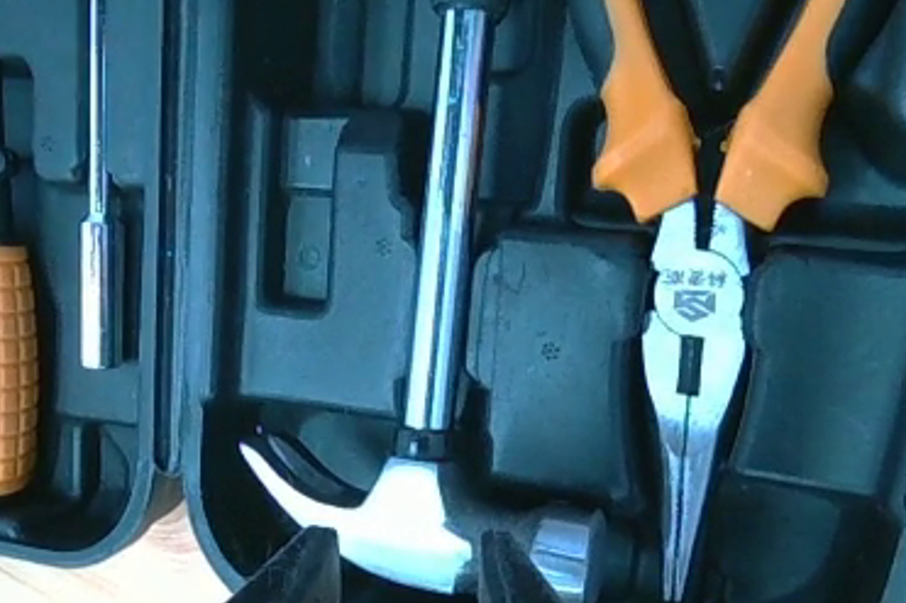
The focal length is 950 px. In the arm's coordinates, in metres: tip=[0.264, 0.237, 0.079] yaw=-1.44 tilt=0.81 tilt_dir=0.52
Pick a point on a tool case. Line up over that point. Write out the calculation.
Tool case: at (272, 23)
Where the gripper would land: (476, 514)
Error right in the image ≈ -0.048 m
Error up in the image ≈ 0.096 m
Image right, in the arm's axes = (cos(yaw), sin(yaw)) = (cos(-1.44), sin(-1.44)) = (0.130, -0.991)
Image up, in the arm's axes = (-sin(yaw), cos(yaw)) = (0.991, 0.130)
Move = error right × image right + error up × image up = -0.048 × (0.130, -0.991) + 0.096 × (0.991, 0.130) = (0.089, 0.060) m
Target = tip + move = (0.264, 0.237) + (0.089, 0.060) = (0.353, 0.297) m
Distance to move = √(0.089² + 0.060²) = 0.107 m
Already lined up (within 0.02 m)? 0.107 ≥ 0.02, so no
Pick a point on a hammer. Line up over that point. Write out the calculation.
Hammer: at (418, 523)
Where the gripper would land: (476, 514)
Error right in the image ≈ -0.010 m
Error up in the image ≈ -0.002 m
Image right, in the arm's axes = (cos(yaw), sin(yaw)) = (cos(-1.44), sin(-1.44)) = (0.130, -0.991)
Image up, in the arm's axes = (-sin(yaw), cos(yaw)) = (0.991, 0.130)
Move = error right × image right + error up × image up = -0.010 × (0.130, -0.991) + (-0.002) × (0.991, 0.130) = (-0.003, 0.010) m
Target = tip + move = (0.264, 0.237) + (-0.003, 0.010) = (0.261, 0.247) m
Distance to move = √((-0.003)² + 0.010²) = 0.010 m
Already lined up (within 0.02 m)? 0.010 < 0.02, so yes
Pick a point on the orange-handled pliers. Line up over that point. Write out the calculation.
Orange-handled pliers: at (694, 345)
Where the gripper would land: (476, 514)
Error right in the image ≈ 0.038 m
Error up in the image ≈ 0.032 m
Image right, in the arm's axes = (cos(yaw), sin(yaw)) = (cos(-1.44), sin(-1.44)) = (0.130, -0.991)
Image up, in the arm's axes = (-sin(yaw), cos(yaw)) = (0.991, 0.130)
Move = error right × image right + error up × image up = 0.038 × (0.130, -0.991) + 0.032 × (0.991, 0.130) = (0.037, -0.033) m
Target = tip + move = (0.264, 0.237) + (0.037, -0.033) = (0.301, 0.204) m
Distance to move = √(0.037² + (-0.033)²) = 0.050 m
Already lined up (within 0.02 m)? 0.050 ≥ 0.02, so no
